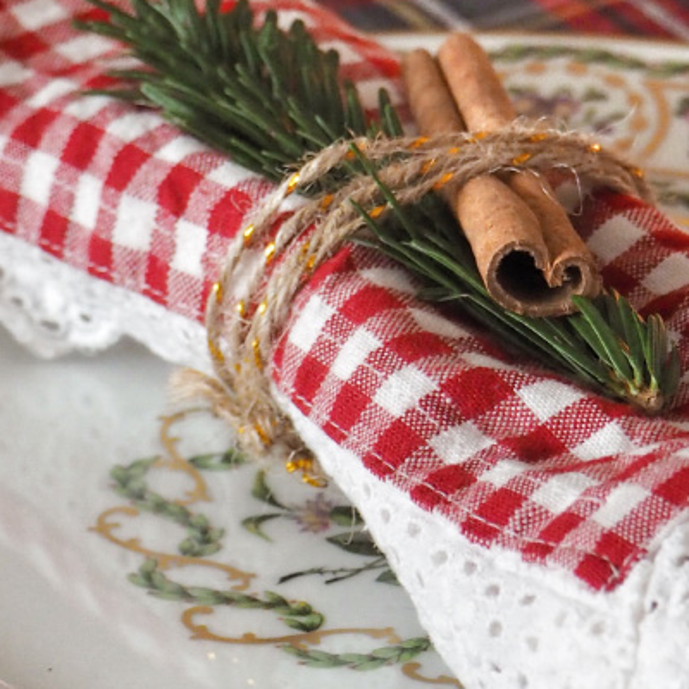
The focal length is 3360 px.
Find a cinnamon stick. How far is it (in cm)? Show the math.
Location: (503, 211)
Edges: (409, 54), (565, 312)
Size in the image = sqrt((565 - 409)^2 + (312 - 54)^2) = 301 px
Physical size: about 5.3 cm
Distance = focal length * physical size / size in the image = 3360 * 5.3 / 301 = 59.2 cm
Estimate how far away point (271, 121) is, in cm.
62.6
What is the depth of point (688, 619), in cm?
51.3
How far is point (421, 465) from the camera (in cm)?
55.2
